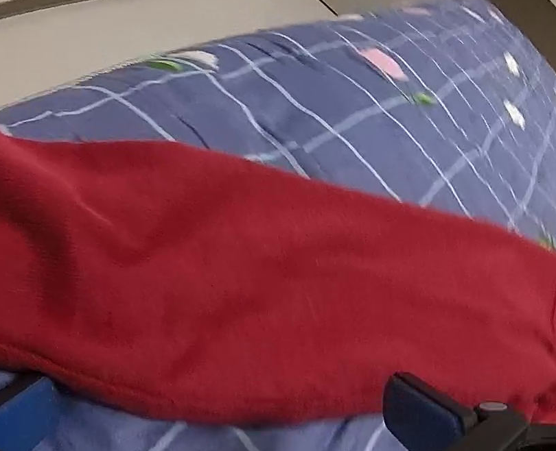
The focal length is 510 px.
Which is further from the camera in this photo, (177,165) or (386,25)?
(386,25)

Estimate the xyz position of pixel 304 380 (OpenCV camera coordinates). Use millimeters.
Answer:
(10, 57, 183)

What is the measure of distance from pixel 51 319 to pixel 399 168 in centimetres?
25.5

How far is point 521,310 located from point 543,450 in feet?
0.75

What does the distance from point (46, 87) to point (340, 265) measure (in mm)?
861

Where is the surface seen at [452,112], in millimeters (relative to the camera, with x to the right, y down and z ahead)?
(170, -110, 469)

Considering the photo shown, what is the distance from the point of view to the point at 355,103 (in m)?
0.35

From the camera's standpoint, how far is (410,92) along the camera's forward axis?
1.410ft

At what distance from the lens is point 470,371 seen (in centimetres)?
22.6

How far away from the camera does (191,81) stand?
0.902ft

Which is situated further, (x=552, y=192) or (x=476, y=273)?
(x=552, y=192)

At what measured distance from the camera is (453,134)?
437 millimetres

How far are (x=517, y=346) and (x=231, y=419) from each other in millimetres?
181

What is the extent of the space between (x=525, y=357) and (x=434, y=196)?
0.430ft

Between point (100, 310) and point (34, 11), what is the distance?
1.08 m

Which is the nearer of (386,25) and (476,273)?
(476,273)

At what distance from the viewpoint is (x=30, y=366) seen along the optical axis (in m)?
0.13

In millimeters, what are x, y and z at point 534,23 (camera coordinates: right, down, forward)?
(964, -750, 1620)

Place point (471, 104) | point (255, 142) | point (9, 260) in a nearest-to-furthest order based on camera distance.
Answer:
point (9, 260), point (255, 142), point (471, 104)

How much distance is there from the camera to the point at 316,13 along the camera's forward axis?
68.33 inches

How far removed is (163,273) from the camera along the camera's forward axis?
16.9cm

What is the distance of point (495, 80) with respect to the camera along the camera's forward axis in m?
0.66

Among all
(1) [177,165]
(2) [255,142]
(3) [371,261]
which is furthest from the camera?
(2) [255,142]
